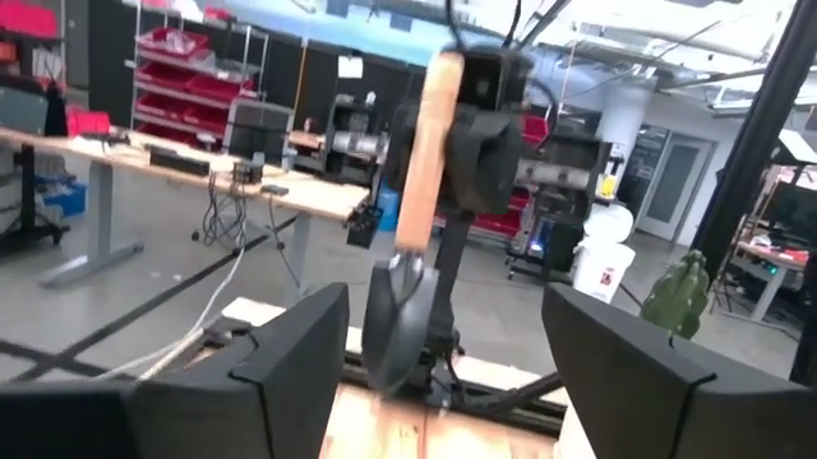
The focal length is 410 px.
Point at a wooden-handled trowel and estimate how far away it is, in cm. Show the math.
Location: (404, 279)
Endpoints: (381, 391), (450, 52)
Span in pixels = √((450 − 381)² + (391 − 52)²) = 346 px
True span ≈ 17.2 cm
Depth = focal length × true span ÷ span in pixels = 410 × 17.2 ÷ 346 = 20.4 cm
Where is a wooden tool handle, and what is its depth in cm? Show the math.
Location: (443, 75)
Endpoints: (409, 250), (448, 52)
Span in pixels = √((448 − 409)² + (250 − 52)²) = 202 px
True span ≈ 9.7 cm
Depth = focal length × true span ÷ span in pixels = 410 × 9.7 ÷ 202 = 19.7 cm
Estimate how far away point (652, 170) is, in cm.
513.1
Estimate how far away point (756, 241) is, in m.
4.56
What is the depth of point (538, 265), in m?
4.26
